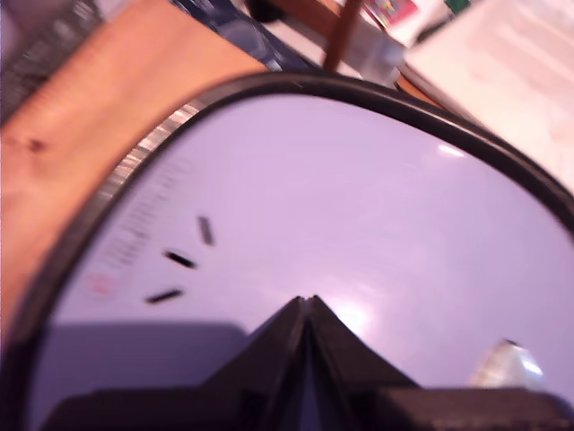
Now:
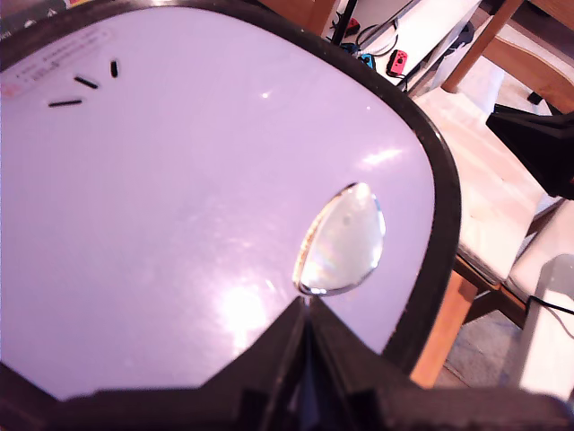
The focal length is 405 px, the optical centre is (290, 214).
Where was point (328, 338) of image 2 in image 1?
on the gripper
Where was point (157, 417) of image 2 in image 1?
on the gripper
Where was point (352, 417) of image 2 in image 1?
on the gripper
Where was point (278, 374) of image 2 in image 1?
on the gripper
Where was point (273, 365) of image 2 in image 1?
on the gripper
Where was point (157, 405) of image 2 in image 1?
on the gripper
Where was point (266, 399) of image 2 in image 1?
on the gripper
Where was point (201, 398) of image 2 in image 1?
on the gripper
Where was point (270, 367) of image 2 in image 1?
on the gripper
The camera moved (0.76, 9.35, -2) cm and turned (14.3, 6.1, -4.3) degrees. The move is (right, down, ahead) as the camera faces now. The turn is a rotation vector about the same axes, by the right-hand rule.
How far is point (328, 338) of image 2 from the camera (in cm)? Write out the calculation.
Match in image 1: it moves with the camera, so can't triangulate
Estimated depth ~ 10.0 cm
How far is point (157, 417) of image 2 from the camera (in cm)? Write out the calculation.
Match in image 1: it moves with the camera, so can't triangulate
Estimated depth ~ 5.4 cm
